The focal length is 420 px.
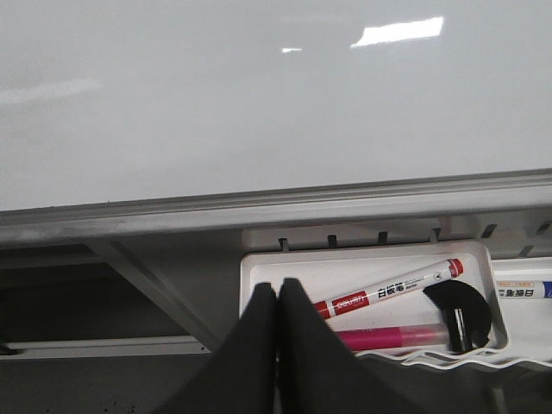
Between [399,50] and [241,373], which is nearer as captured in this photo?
[241,373]

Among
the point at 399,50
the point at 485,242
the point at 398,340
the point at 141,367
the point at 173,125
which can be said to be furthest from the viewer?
the point at 141,367

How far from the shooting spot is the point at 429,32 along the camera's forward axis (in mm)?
188

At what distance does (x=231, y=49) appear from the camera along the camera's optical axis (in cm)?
19.8

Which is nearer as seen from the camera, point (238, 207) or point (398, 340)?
point (238, 207)

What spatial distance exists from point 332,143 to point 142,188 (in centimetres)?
10.3

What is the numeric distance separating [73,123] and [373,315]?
251mm

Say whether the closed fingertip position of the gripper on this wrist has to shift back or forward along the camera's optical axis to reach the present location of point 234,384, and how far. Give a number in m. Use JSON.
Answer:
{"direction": "back", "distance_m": 0.049}

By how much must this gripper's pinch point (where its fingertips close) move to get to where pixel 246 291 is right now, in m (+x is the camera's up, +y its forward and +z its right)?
(-0.047, 0.235, -0.028)

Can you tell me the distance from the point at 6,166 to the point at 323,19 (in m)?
0.182

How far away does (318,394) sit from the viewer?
6.5 cm

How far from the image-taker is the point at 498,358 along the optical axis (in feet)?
1.047

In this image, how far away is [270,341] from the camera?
0.272ft

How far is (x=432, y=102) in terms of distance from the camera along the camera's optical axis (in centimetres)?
19.8

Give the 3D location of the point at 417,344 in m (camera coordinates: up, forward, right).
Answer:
(-0.110, 0.318, 0.103)

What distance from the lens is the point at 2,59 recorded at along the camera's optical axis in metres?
0.209

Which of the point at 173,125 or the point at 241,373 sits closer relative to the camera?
the point at 241,373

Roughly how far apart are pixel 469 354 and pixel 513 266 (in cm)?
10.8

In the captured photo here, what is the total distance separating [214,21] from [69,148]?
0.101 m

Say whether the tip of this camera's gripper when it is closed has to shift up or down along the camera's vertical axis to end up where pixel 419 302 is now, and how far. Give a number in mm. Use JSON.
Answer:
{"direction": "down", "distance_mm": 51}

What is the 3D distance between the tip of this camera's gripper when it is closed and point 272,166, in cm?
11.0

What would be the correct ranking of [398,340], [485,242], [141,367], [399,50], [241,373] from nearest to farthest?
[241,373]
[399,50]
[398,340]
[485,242]
[141,367]

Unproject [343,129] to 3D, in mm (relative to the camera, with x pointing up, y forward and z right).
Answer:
(33, 206, 31)

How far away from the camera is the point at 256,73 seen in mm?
201

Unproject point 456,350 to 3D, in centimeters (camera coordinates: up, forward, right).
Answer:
(-11.1, 30.9, 12.9)

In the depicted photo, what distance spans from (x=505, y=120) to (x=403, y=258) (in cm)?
17.5

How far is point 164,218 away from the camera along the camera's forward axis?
9.00 inches
